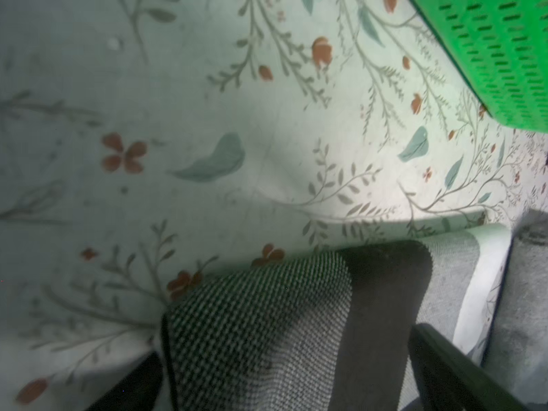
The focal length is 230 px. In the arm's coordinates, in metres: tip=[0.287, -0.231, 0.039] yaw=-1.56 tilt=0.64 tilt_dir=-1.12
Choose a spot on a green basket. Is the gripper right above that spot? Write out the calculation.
Green basket: pixel (541, 56)
Going straight down, the gripper lands at: (302, 334)
Error right in the picture: about 0.123 m
Error up in the picture: about 0.112 m
Picture right, in the arm's axes = (cos(yaw), sin(yaw)) = (cos(-1.56), sin(-1.56)) = (0.011, -1.000)
Picture up, in the arm's axes = (-sin(yaw), cos(yaw)) = (1.000, 0.011)
Move = error right * picture right + error up * picture up = 0.123 * (0.011, -1.000) + 0.112 * (1.000, 0.011) = (0.113, -0.122) m
Goal = tip + move = (0.287, -0.231) + (0.113, -0.122) = (0.400, -0.353) m
Length of the move = sqrt(0.113^2 + (-0.122)^2) = 0.166 m
Lined up (within 0.02 m)? 0.166 >= 0.02, so no
